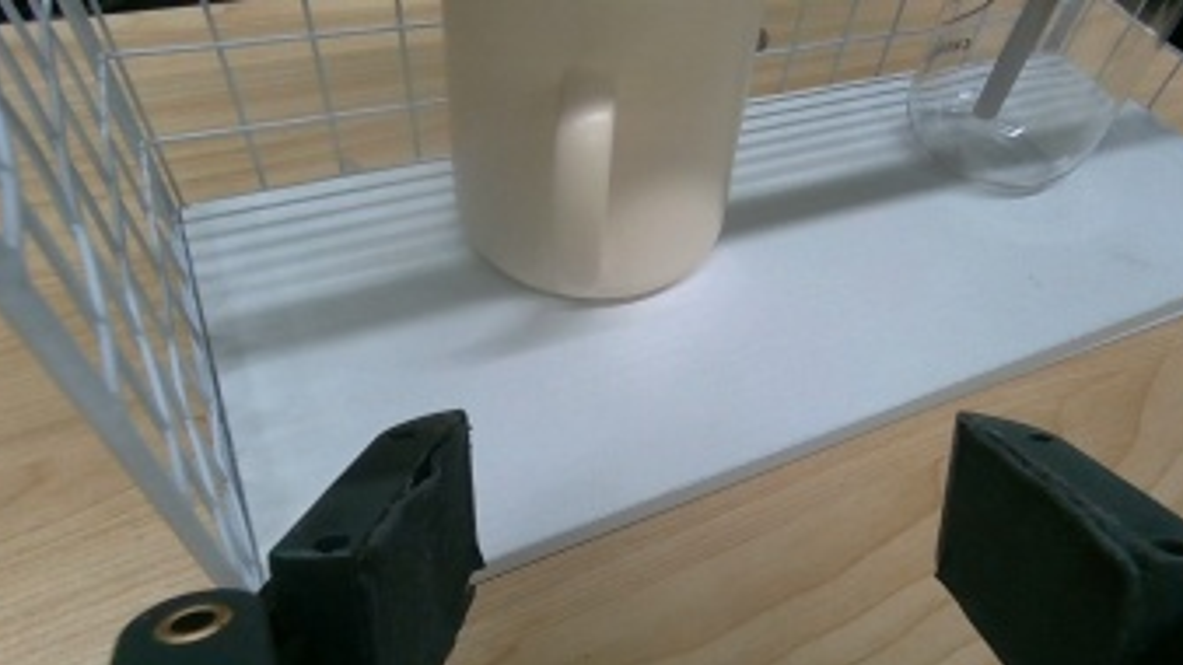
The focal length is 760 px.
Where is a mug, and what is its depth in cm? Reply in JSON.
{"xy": [593, 82], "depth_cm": 15.2}
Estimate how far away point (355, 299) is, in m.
0.217
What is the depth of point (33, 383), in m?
0.208
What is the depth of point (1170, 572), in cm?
6.6
